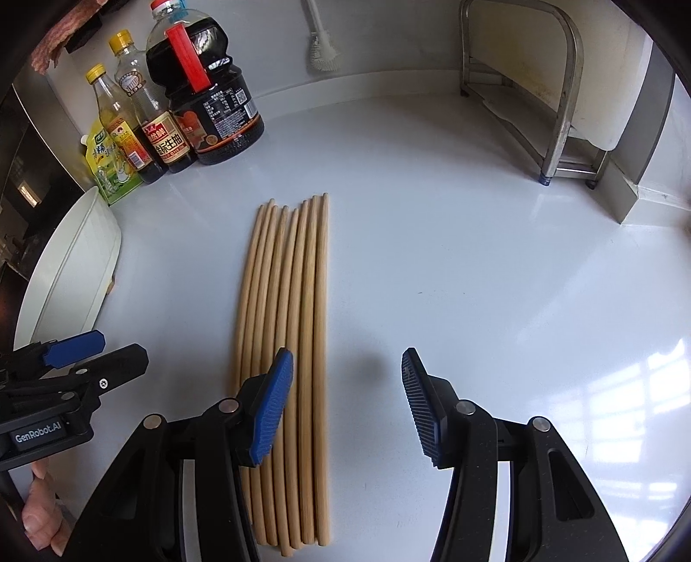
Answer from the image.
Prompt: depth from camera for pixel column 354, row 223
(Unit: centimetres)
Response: Its depth is about 19cm.

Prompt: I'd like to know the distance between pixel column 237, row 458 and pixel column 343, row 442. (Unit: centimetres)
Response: Around 7cm, point to point.

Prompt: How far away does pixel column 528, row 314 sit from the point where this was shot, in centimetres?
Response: Depth: 13cm.

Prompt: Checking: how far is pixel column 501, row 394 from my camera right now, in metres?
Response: Looks like 0.12m.

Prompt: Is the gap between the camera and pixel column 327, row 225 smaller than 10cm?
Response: nope

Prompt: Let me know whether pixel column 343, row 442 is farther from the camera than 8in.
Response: nope

